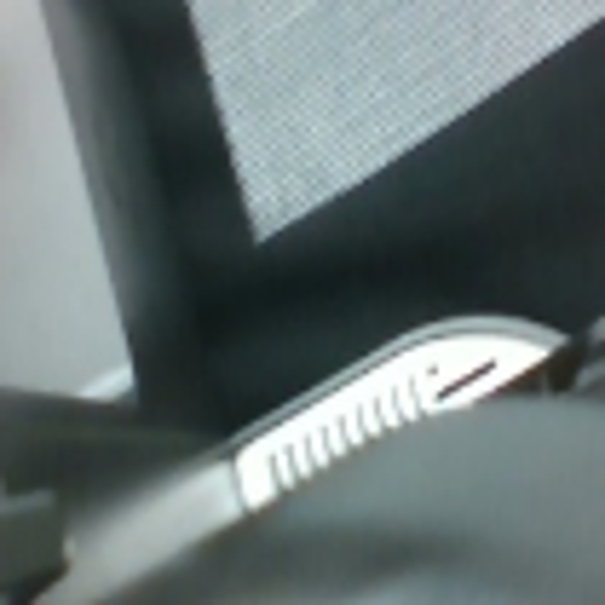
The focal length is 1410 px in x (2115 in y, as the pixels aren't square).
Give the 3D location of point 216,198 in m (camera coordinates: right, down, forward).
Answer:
(-0.028, -0.022, 0.460)

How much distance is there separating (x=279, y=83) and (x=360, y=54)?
27 mm

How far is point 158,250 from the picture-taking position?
0.418 meters

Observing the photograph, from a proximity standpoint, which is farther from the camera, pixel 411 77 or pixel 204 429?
pixel 411 77

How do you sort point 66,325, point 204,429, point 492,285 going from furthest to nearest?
point 492,285
point 204,429
point 66,325

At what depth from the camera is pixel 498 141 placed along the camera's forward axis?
0.452 metres

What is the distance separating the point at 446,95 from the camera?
455mm

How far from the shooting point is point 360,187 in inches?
17.92

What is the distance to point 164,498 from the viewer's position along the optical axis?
13.22 inches

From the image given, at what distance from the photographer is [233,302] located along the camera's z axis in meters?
0.457

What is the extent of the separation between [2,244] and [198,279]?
0.133 m

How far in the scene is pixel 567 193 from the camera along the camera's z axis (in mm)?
449

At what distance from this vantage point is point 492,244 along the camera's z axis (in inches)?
17.71

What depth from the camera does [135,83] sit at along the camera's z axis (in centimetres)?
46.2

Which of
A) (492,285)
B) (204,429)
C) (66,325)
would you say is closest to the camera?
(66,325)

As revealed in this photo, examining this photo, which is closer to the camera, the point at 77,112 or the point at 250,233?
the point at 77,112

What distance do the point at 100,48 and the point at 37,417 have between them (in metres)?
0.184

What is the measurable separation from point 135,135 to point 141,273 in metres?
0.068

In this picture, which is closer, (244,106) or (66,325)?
(66,325)

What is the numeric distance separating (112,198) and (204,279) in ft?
0.324

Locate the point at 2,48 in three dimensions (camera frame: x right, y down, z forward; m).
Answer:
(-0.069, -0.039, 0.333)

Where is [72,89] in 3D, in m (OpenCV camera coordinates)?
(-0.055, -0.034, 0.345)

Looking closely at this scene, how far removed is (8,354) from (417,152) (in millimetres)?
168
